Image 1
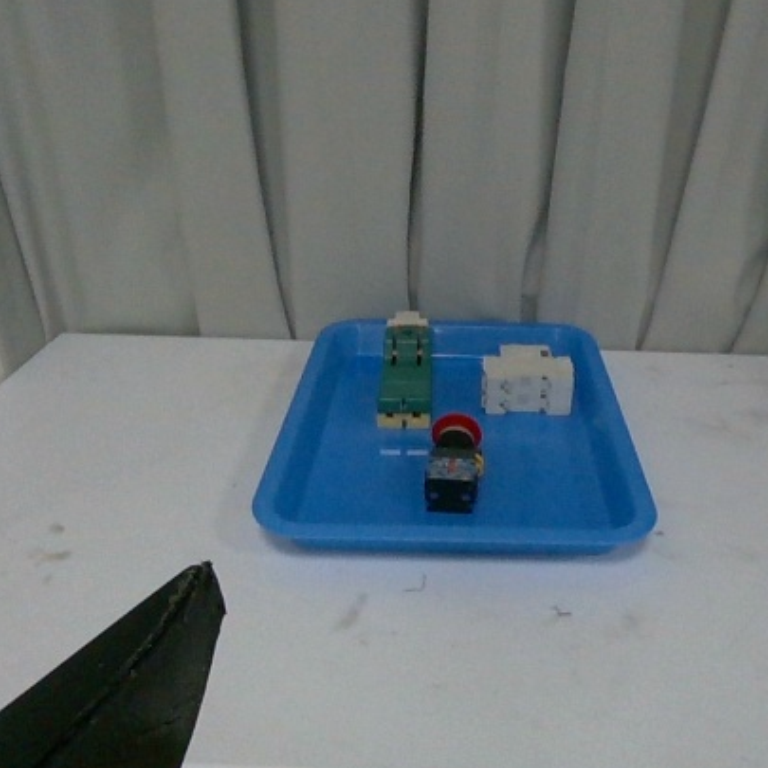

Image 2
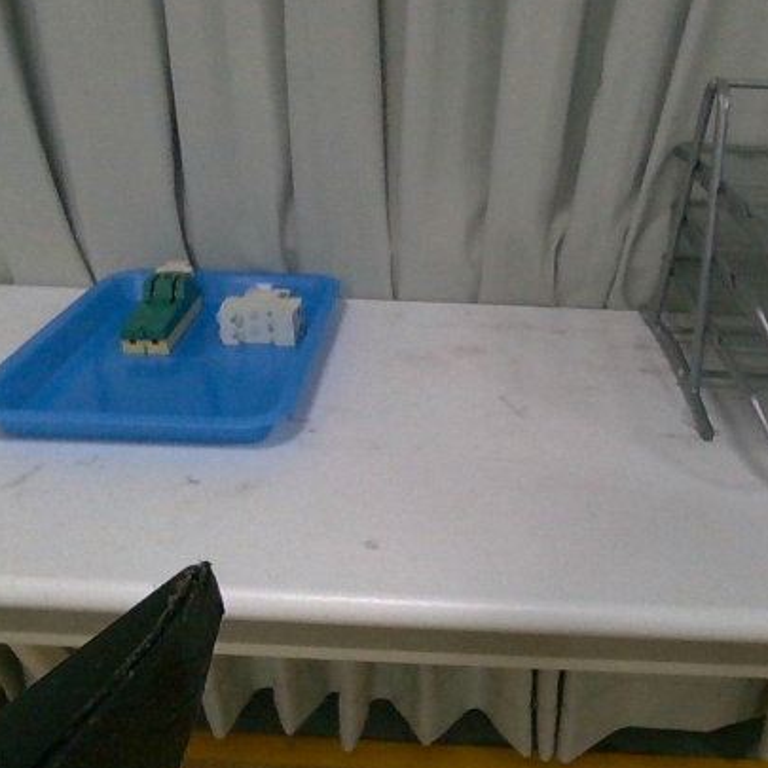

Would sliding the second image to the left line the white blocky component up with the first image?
no

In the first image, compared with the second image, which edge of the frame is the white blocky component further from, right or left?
left

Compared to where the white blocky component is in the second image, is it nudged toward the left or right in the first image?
right

